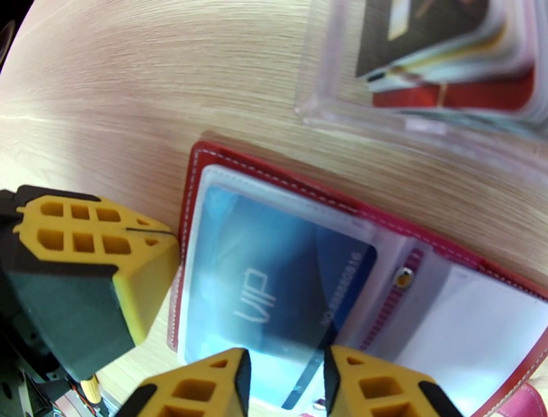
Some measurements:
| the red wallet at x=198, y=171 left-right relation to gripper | left |
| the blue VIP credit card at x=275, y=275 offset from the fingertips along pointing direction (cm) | 1.4 |
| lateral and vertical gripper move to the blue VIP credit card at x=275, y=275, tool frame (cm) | left 0.5, up 2.7 |
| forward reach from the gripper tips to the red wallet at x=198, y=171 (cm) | 3.5 |
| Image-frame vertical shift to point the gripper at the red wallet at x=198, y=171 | up |
